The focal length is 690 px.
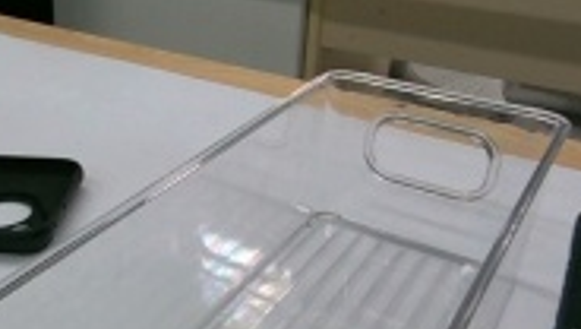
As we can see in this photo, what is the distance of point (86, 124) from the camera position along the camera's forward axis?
0.423m

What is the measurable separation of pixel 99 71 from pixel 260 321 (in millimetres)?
312

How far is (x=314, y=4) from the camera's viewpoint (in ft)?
5.201

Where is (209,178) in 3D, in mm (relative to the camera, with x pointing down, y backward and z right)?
(5, -234, -28)

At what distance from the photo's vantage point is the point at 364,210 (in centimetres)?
33.2

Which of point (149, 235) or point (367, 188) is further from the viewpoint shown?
point (367, 188)

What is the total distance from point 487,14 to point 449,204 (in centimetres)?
120.7

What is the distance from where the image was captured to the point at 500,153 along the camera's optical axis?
0.972 feet

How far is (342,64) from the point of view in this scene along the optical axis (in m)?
1.710

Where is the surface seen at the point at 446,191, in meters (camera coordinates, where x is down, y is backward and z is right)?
(0.013, -0.330, 0.070)

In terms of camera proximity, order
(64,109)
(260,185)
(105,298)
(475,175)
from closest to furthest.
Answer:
(105,298) → (260,185) → (475,175) → (64,109)

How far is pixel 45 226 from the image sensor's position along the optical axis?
0.296m

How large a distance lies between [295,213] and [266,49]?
4.513 feet

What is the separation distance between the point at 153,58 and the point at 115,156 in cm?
24.5

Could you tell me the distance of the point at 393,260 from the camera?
0.313 m

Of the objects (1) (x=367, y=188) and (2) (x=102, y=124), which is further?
(2) (x=102, y=124)

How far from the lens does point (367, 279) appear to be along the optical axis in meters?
0.297

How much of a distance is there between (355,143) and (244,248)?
7.7cm

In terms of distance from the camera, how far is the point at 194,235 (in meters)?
0.236

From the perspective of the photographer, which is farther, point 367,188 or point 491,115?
point 367,188

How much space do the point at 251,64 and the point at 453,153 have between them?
4.499ft

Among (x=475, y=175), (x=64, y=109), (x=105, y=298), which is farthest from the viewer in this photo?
(x=64, y=109)

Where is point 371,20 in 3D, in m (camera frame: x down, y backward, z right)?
(-0.312, -1.562, 0.167)
